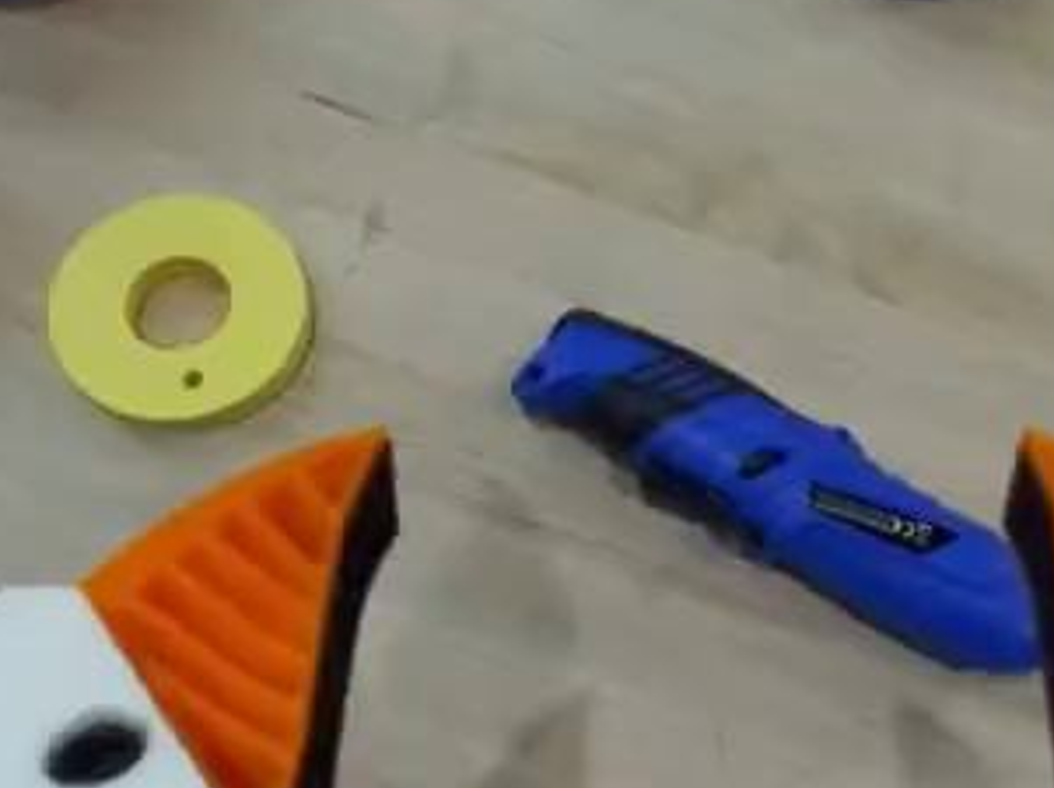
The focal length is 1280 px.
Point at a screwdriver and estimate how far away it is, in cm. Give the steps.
Position in the image: (779, 492)
Edge pixels: (754, 555), (829, 425)
Size in pixels = sqrt((829 - 754)^2 + (555 - 425)^2) = 150 px
Physical size ≈ 5.2 cm
Depth = focal length * physical size / size in pixels = 1280 * 5.2 / 150 = 44.4 cm
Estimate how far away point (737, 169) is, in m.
0.517
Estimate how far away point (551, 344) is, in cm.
44.9
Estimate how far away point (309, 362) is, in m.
0.470
